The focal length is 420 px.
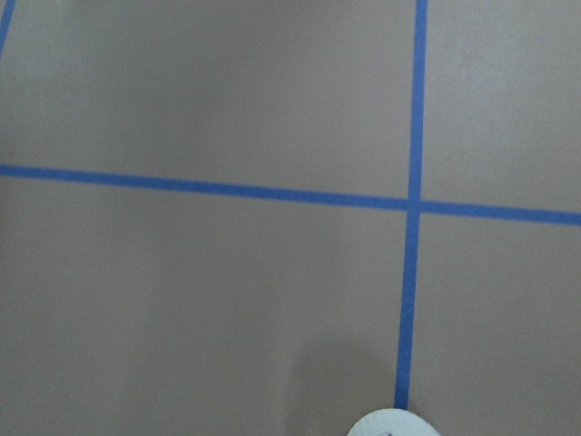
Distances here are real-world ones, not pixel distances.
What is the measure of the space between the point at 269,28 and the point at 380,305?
25.9 cm

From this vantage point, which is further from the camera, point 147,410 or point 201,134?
point 201,134

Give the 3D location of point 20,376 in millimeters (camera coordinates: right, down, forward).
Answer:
(-217, 128, 335)

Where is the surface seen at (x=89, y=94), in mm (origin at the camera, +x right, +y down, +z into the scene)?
(-183, -111, 380)

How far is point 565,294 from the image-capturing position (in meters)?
0.31

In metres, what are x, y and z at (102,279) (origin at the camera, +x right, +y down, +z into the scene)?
(-0.156, 0.051, 0.345)

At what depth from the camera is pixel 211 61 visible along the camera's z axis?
1.234ft

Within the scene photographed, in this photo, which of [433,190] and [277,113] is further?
[277,113]

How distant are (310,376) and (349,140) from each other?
190 mm

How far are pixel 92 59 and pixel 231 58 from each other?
13.2cm

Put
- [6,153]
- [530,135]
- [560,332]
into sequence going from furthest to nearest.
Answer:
[6,153] > [530,135] > [560,332]

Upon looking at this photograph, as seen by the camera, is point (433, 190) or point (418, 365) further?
point (433, 190)

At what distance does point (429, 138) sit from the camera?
345 mm

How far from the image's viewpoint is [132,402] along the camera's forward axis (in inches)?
12.73

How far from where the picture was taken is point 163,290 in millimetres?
339

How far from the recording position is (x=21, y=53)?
395 millimetres

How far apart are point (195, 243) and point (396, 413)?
0.20m

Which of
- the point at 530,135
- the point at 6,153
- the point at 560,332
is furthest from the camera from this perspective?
the point at 6,153

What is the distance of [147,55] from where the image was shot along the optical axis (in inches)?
15.08

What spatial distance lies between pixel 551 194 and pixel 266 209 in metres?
0.23

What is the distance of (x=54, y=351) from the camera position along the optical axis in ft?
1.10

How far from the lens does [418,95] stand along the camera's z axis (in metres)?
0.35
